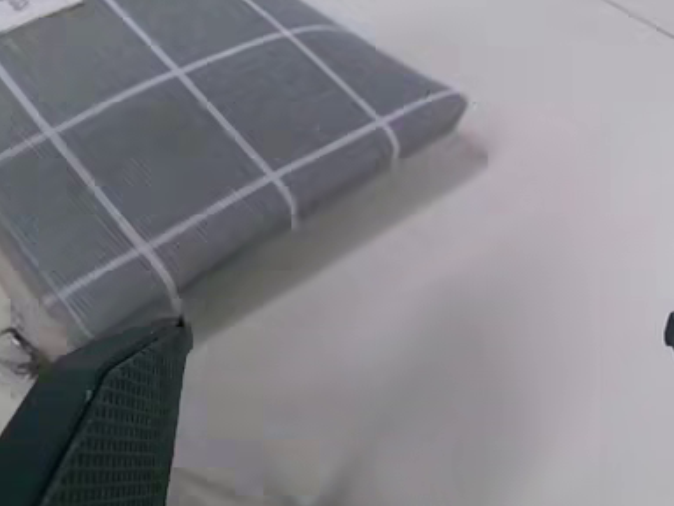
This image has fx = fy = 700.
how far behind the spot at column 167, row 433, depth-wise, is the spot at column 325, row 50?
10.8 cm.
Which has more distance from the camera: the spot at column 50, row 252 or the spot at column 506, row 285?
The spot at column 506, row 285.
What is the distance between the camera and the spot at column 301, row 464?
13.4 cm.
does the camera sit more than 40 cm from the spot at column 218, row 218
Nope.
